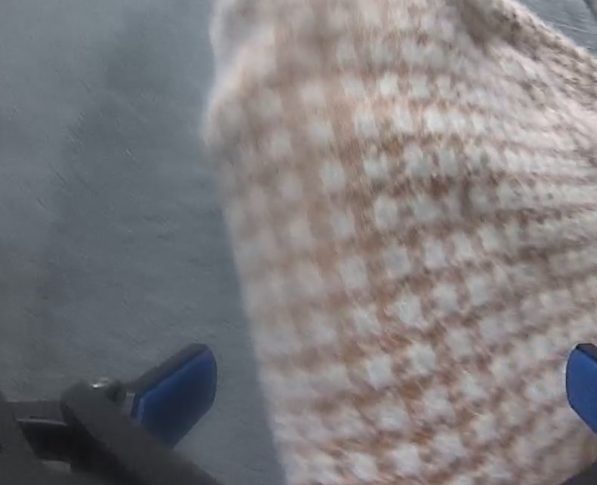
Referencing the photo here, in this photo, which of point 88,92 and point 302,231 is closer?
point 302,231

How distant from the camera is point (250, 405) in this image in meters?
0.21

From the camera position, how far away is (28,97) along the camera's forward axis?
210 millimetres

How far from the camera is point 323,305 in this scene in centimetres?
17.4

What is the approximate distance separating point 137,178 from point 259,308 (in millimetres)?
77

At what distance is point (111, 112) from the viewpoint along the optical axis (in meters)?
0.23

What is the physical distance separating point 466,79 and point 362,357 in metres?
0.12

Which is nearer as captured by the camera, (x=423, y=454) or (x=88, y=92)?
(x=423, y=454)

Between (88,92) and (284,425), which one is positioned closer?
(284,425)

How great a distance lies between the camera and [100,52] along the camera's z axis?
0.768 feet

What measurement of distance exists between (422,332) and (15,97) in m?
0.18

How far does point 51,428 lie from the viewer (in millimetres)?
89

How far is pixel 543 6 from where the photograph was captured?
46.3cm

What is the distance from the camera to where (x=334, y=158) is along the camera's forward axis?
0.18 metres

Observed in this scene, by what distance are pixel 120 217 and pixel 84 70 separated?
0.231 ft

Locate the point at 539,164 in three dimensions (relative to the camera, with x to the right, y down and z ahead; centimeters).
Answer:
(10.1, -3.3, 22.0)

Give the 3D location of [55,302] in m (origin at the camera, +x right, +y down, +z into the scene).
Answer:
(-0.088, 0.022, 0.190)

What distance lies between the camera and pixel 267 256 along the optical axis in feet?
0.61

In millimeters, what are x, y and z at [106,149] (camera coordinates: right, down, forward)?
(-80, -37, 220)

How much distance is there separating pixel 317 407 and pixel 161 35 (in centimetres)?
18.4

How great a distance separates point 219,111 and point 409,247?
8.4 centimetres
